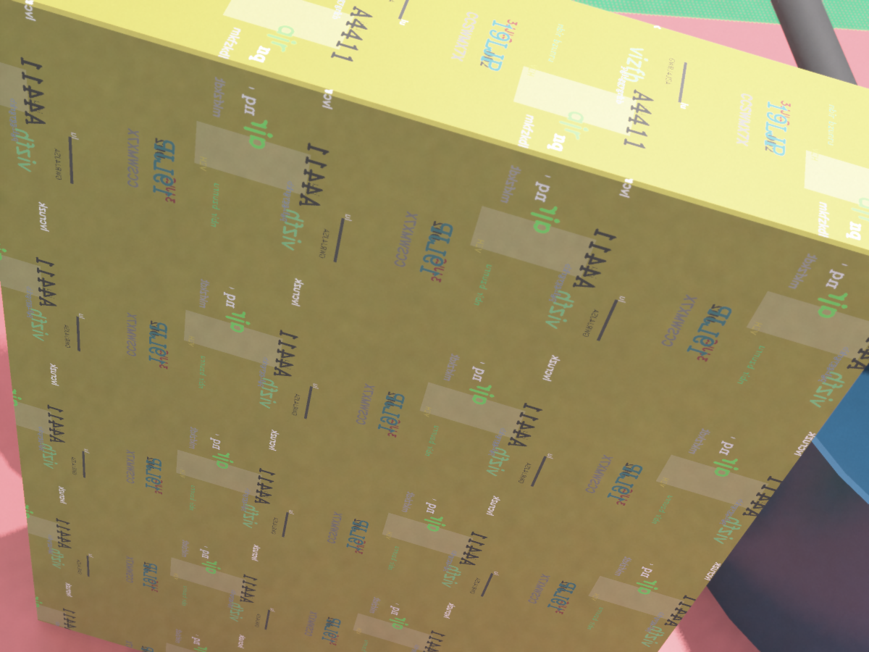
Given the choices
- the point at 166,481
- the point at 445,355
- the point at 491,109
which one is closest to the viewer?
the point at 491,109

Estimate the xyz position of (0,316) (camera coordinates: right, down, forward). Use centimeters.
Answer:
(-19.3, -0.4, 57.4)

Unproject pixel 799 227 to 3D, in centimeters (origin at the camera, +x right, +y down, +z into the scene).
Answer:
(7.6, -2.0, 26.7)

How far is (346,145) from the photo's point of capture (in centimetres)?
27.6

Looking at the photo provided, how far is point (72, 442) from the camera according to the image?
0.389 m

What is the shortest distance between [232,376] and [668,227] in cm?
13.2

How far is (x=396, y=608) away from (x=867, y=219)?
214 mm

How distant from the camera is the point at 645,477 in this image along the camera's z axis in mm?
339

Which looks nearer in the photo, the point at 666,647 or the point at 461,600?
the point at 461,600

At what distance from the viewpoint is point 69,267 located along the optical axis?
1.075ft

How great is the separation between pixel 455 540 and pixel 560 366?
3.55 inches

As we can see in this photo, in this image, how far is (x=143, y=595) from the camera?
453mm

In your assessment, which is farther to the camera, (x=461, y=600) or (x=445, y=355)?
(x=461, y=600)

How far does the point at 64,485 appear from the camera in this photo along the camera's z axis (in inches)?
16.11

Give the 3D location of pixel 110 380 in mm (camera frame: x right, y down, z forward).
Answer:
(-91, 15, 361)

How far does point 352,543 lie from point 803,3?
36.4 cm

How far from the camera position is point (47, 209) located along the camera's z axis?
313 millimetres

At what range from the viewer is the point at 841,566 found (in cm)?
47.7

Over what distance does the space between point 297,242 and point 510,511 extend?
0.109 meters

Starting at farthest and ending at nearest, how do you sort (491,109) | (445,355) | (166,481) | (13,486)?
(13,486), (166,481), (445,355), (491,109)

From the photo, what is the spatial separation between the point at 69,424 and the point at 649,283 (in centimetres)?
18.7

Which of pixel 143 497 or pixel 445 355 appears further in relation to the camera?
pixel 143 497

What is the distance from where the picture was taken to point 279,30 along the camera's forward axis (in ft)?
0.905
